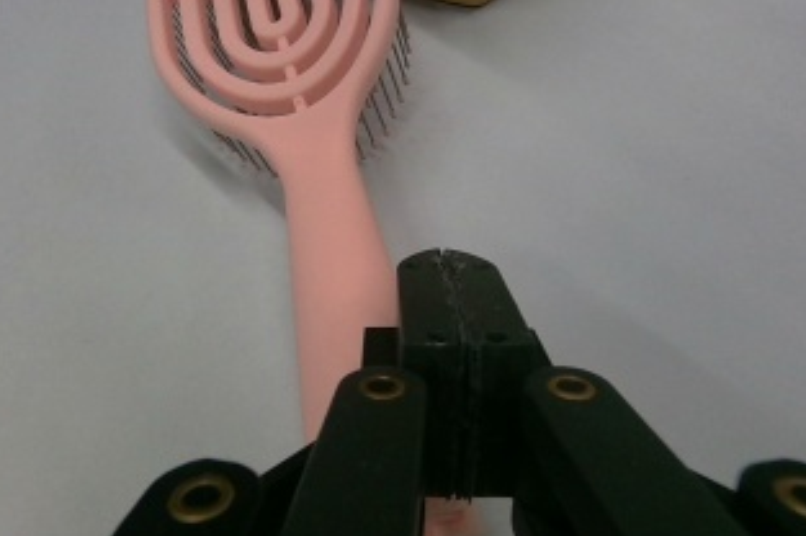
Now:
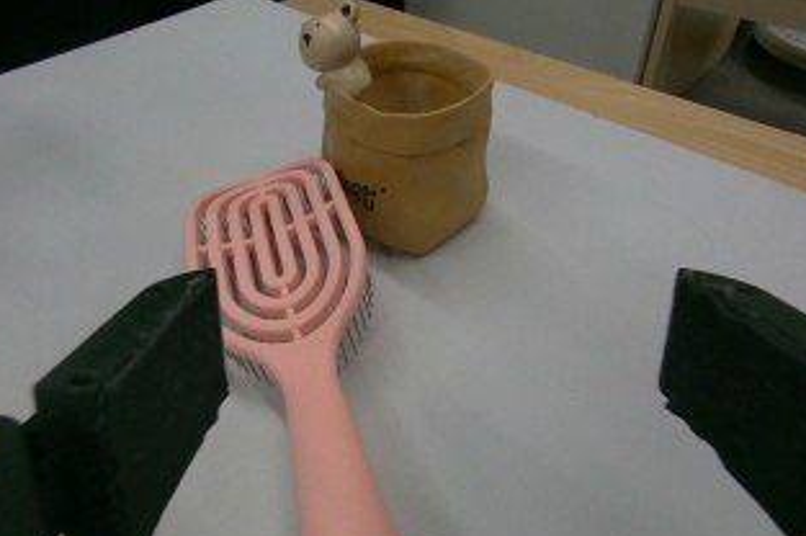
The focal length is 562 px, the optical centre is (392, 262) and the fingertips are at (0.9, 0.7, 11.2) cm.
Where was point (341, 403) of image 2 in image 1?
[364, 192]
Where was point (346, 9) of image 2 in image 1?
out of view
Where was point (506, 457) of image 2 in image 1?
[587, 267]
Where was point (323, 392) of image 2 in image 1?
[333, 179]
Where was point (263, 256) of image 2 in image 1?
out of view
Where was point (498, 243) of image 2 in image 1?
out of view
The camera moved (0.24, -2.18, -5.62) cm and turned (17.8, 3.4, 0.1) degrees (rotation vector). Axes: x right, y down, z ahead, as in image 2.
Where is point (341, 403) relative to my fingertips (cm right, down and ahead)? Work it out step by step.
Same point in image 1: (364, 192)
Lens distortion: small
Without the rotation = (364, 192) rotated by (-17.8, -3.4, -0.1) degrees = (330, 368)
Disparity in y = 368 - 403 = -35 px
Pixels from centre = 368 - 262 = 106 px
Depth = (focal length * move down - pixels from centre * move ahead) / disparity = (562 * (-2.18) - 106 * (-5.62)) / (-35) = (-1225.16 - (-595.72)) / (-35) = -629.44 / (-35) = 18.0 cm
Right of the camera = (x - centre x) * depth / focal length = (341 - 392) * 18.0 / 562 = -1.6 cm
Down from the camera = (y - centre y) * depth / focal length = (403 - 262) * 18.0 / 562 = 4.5 cm
From the fingertips = (right, down, depth) - fingertips = (-1.6, 4.5, 18.0) - (0.9, 0.7, 11.2) = (-2.5, 3.8, 6.8) cm
Between the fingers? no
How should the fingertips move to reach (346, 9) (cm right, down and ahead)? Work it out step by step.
Same point in image 1: out of view, so can't triangulate
Depth by eye: about 23.3 cm
Right of the camera = (x - centre x) * depth / focal length = (346 - 392) * 23.3 / 562 = -1.9 cm
Down from the camera = (y - centre y) * depth / focal length = (9 - 262) * 23.3 / 562 = -10.5 cm
From the fingertips = (right, down, depth) - fingertips = (-1.9, -10.5, 23.3) - (0.9, 0.7, 11.2) = (-2.8, -11.2, 12.1) cm
Between the fingers? no
